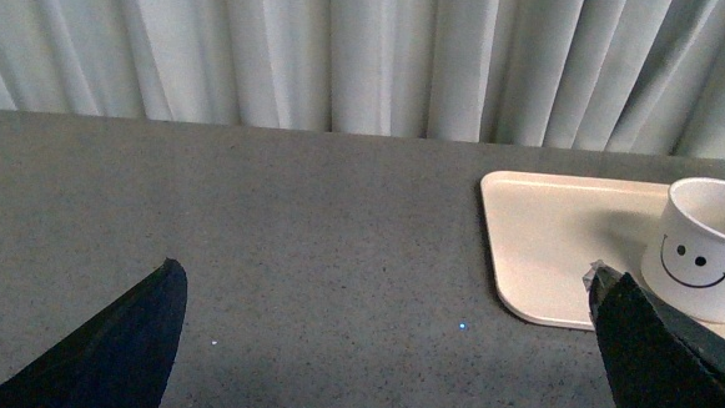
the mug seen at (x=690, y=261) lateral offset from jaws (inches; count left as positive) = -10.4
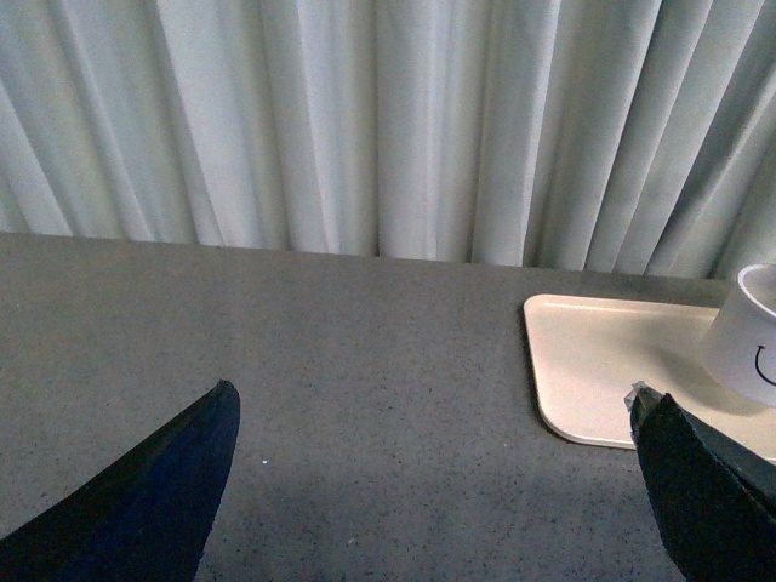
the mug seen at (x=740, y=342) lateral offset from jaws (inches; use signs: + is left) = -10.5
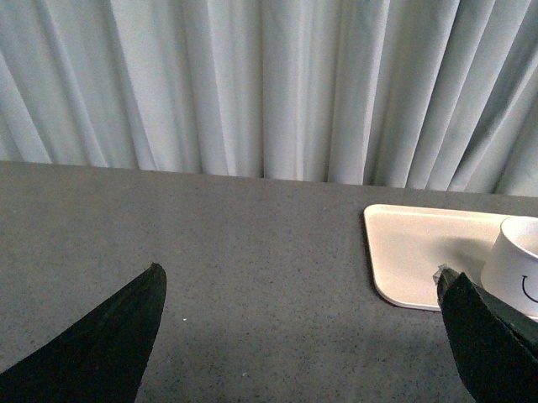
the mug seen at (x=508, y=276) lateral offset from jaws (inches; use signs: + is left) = -10.5
